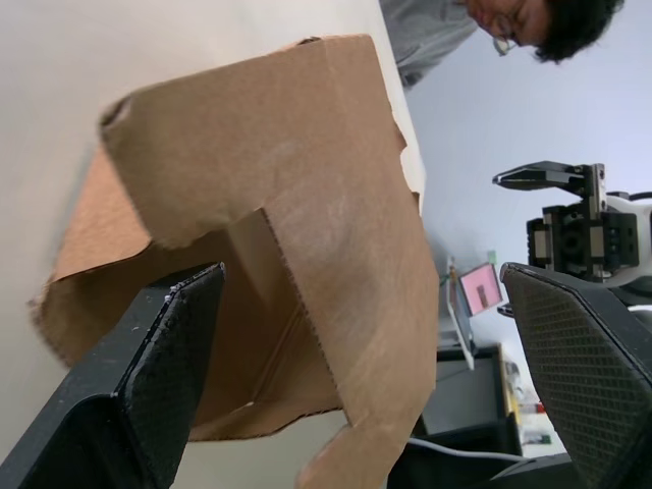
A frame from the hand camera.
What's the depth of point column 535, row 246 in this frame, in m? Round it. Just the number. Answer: 0.29
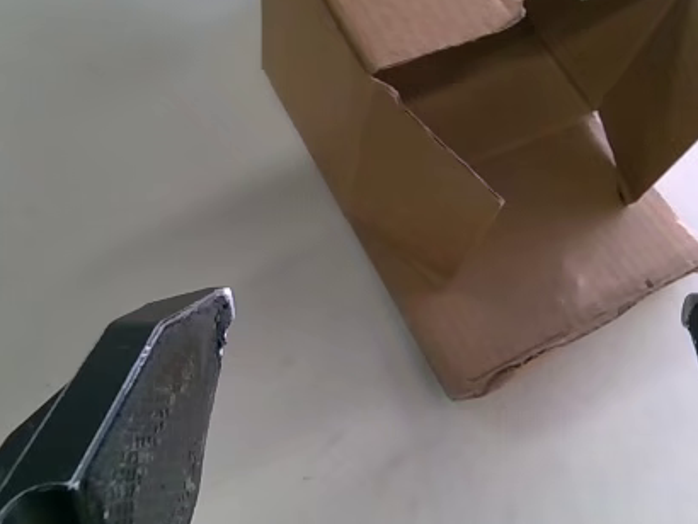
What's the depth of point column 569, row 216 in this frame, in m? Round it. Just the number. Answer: 0.20
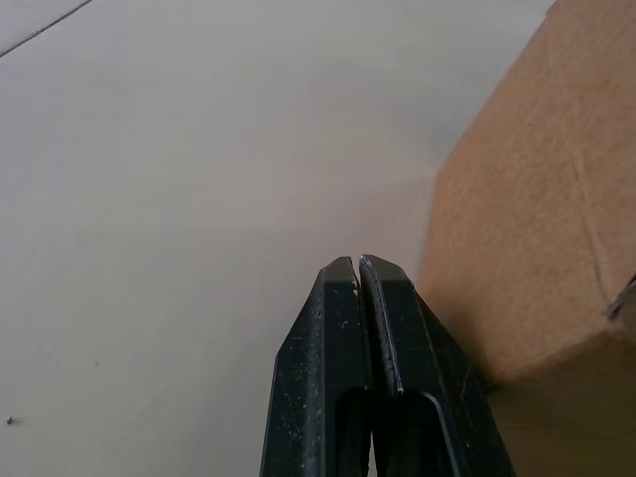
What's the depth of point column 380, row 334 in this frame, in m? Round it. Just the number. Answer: 0.07
